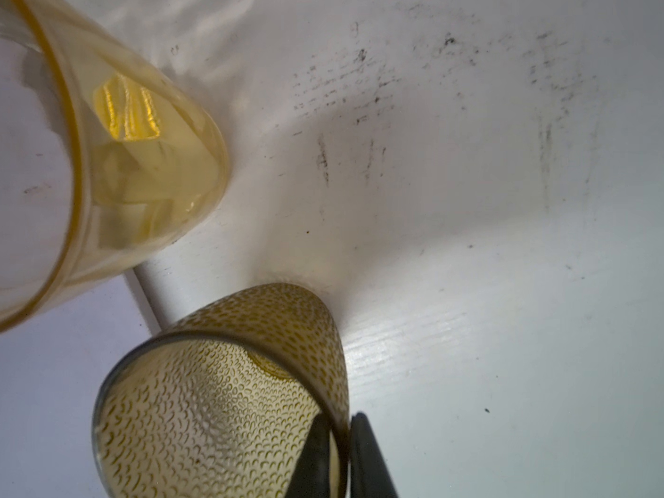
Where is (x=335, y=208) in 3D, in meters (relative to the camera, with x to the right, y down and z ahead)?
(0.002, -0.018, 0.147)

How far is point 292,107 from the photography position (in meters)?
0.141

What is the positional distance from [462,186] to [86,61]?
130mm

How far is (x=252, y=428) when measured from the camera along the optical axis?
0.440 ft

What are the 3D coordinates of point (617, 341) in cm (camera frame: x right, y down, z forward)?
(13.2, 4.0, 14.2)

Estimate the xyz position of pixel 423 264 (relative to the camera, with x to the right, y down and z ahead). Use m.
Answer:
(0.043, 0.006, 0.147)

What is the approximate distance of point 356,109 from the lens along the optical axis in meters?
0.138

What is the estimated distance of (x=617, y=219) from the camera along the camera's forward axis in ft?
0.435

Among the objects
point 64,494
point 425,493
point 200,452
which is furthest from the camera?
point 64,494

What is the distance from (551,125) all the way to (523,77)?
0.022 m

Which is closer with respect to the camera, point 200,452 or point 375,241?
point 200,452

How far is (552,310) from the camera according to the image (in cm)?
14.3

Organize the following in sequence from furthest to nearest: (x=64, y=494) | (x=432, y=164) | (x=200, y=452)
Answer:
1. (x=64, y=494)
2. (x=432, y=164)
3. (x=200, y=452)

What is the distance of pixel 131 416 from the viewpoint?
99mm

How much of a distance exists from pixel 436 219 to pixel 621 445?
14.1 cm

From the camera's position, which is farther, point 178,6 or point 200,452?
point 178,6

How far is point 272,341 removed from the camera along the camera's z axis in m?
0.084

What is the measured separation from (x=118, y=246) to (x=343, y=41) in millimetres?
113

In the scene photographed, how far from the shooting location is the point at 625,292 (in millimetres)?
138

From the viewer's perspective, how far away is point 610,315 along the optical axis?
0.141 m

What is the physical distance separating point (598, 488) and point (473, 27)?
0.216 meters

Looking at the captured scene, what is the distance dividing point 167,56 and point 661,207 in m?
0.222
